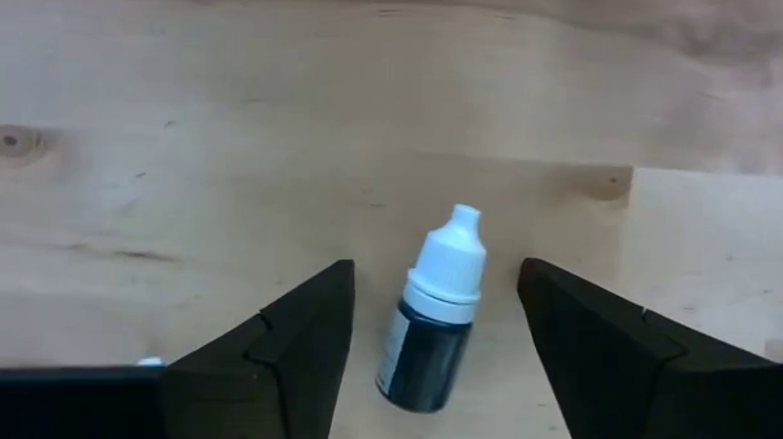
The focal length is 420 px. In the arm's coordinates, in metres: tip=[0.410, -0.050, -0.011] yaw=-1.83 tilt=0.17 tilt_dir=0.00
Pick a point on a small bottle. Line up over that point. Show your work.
Small bottle: pixel (425, 346)
Going straight down, the gripper lands at: (450, 280)
Offset right in the image: about -0.007 m
Offset up in the image: about -0.010 m
Image right, in the arm's axes = (cos(yaw), sin(yaw)) = (cos(-1.83), sin(-1.83)) = (-0.256, -0.967)
Image up, in the arm's axes = (-sin(yaw), cos(yaw)) = (0.967, -0.256)
Move = offset right * image right + offset up * image up = -0.007 * (-0.256, -0.967) + (-0.010) * (0.967, -0.256) = (-0.008, 0.009) m
New position = tip + move = (0.410, -0.050) + (-0.008, 0.009) = (0.402, -0.041) m
Length of the move = sqrt((-0.008)^2 + 0.009^2) = 0.012 m
Already lined up (within 0.02 m)? 0.012 < 0.02, so yes
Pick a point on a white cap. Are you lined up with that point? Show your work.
White cap: pixel (445, 275)
Going straight down, the gripper lands at: (450, 280)
Offset right in the image: about -0.002 m
Offset up in the image: about 0.007 m
Image right, in the arm's axes = (cos(yaw), sin(yaw)) = (cos(-1.83), sin(-1.83)) = (-0.256, -0.967)
Image up, in the arm's axes = (-sin(yaw), cos(yaw)) = (0.967, -0.256)
Move = offset right * image right + offset up * image up = -0.002 * (-0.256, -0.967) + 0.007 * (0.967, -0.256) = (0.007, 0.000) m
New position = tip + move = (0.410, -0.050) + (0.007, 0.000) = (0.417, -0.050) m
Length of the move = sqrt(0.007^2 + 0.000^2) = 0.007 m
Lined up (within 0.02 m)? 0.007 < 0.02, so yes
